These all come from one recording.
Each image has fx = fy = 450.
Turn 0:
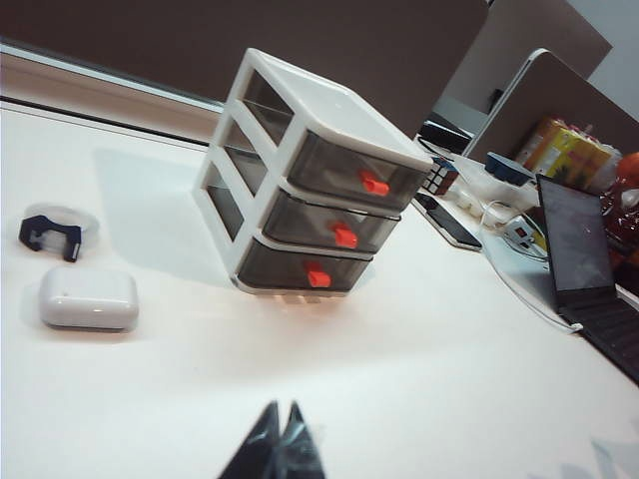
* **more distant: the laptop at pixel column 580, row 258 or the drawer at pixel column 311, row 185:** The laptop
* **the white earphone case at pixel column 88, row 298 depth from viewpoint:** 28.0cm
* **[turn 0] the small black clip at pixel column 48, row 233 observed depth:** 32.1cm
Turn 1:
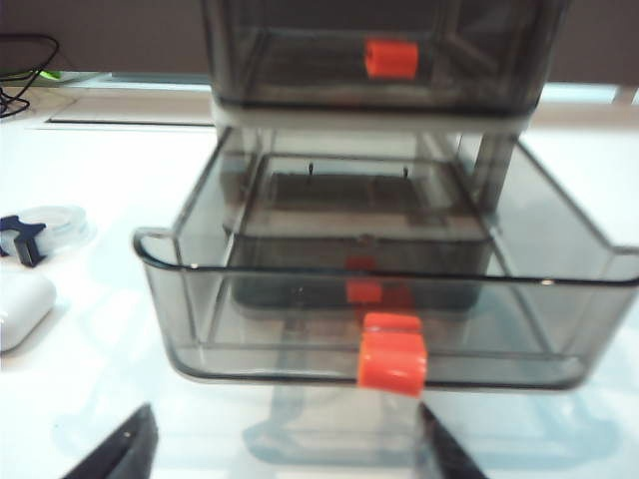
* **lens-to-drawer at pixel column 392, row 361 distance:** 10.8cm
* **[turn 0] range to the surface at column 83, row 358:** 26.9cm
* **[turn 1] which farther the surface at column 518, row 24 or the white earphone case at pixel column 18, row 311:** The white earphone case at pixel column 18, row 311
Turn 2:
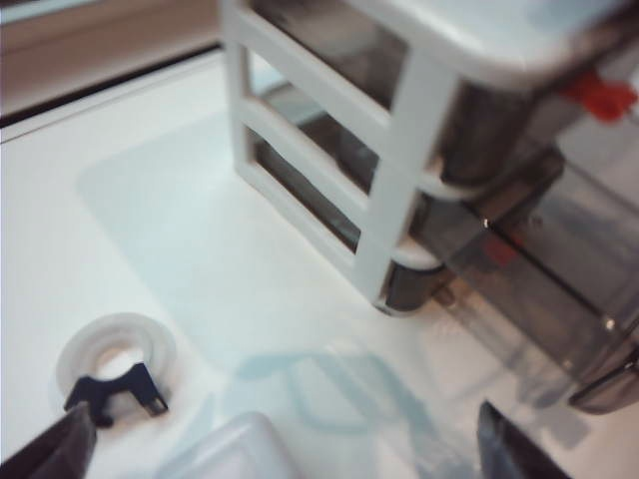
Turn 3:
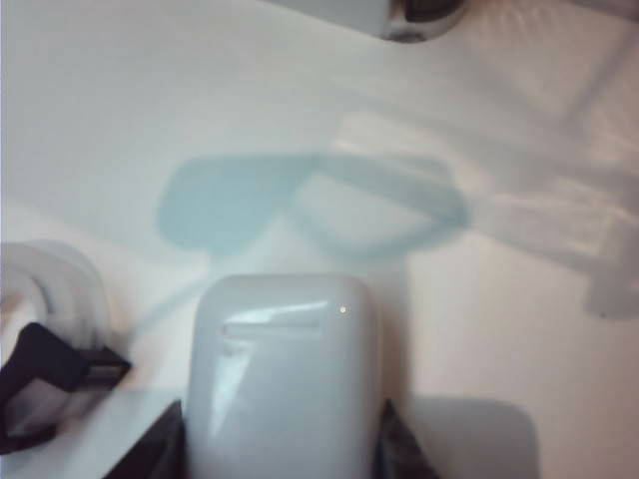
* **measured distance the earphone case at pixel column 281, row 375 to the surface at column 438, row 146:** 7.7cm
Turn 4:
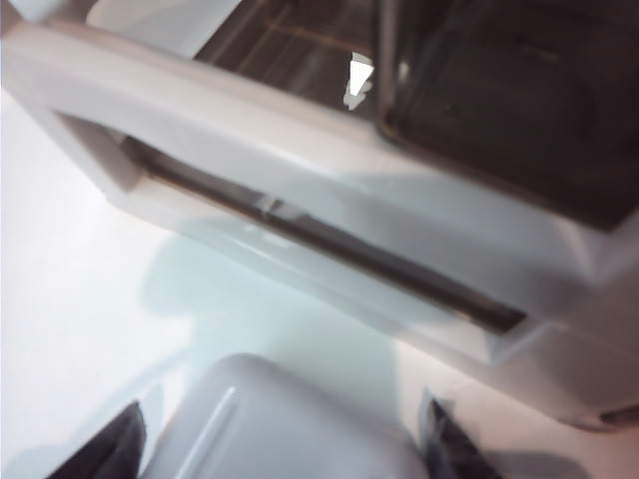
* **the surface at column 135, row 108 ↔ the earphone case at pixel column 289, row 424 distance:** 7.6cm
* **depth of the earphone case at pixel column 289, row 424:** 10.8cm
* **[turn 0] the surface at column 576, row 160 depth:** 104.3cm
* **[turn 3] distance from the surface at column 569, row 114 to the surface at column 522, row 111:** 1.2cm
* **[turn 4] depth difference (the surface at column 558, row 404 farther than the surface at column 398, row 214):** 3.2cm
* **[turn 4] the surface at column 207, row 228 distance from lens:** 12.6cm
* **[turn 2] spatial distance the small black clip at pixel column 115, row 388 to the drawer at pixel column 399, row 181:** 15.7cm
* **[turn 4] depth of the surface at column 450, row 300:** 10.5cm
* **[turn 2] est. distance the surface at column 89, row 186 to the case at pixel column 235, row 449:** 19.8cm
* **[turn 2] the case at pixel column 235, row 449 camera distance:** 20.5cm
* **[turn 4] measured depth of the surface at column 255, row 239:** 12.0cm
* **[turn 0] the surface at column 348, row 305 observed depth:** 44.7cm
